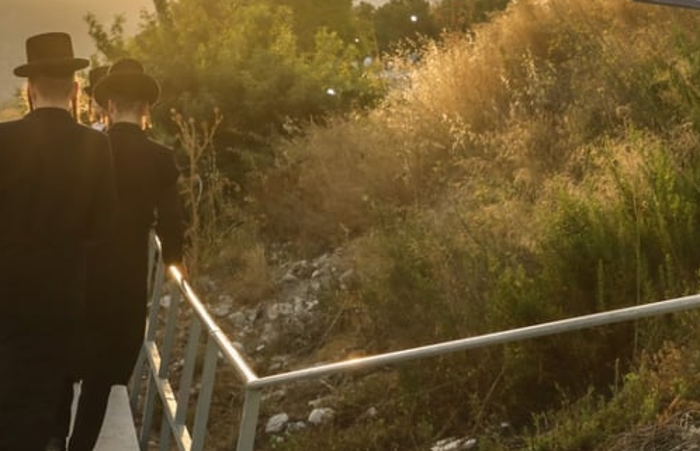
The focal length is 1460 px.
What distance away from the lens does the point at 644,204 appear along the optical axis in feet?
26.7

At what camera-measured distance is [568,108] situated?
1220 centimetres

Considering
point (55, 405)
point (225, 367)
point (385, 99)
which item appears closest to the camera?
point (55, 405)

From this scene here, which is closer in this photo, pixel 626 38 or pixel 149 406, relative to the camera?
pixel 149 406

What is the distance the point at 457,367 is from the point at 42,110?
12.1ft

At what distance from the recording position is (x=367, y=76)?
60.4ft

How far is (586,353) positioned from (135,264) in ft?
8.57

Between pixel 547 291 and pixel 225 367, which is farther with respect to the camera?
pixel 225 367

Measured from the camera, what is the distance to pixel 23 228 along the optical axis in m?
5.58

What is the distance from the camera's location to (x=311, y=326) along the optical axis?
12127mm

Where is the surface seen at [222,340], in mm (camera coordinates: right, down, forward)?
(-475, 429, 5589)

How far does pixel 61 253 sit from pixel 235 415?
5.00 m

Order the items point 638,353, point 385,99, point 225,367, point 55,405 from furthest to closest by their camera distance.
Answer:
point 385,99 > point 225,367 > point 638,353 > point 55,405

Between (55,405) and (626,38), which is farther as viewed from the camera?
(626,38)

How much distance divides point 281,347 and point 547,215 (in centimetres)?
342

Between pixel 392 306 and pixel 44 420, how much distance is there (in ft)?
17.1

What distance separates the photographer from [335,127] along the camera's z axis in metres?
15.4

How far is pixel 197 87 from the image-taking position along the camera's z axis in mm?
17069

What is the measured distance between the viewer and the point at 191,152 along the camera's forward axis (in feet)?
48.0

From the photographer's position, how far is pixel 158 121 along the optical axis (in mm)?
17151

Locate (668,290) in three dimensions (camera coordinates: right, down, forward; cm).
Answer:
(168, 34, 764)

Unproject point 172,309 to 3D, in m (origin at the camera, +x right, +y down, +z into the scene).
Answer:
(-0.83, 0.39, 6.96)

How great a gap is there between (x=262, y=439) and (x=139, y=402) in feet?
5.35
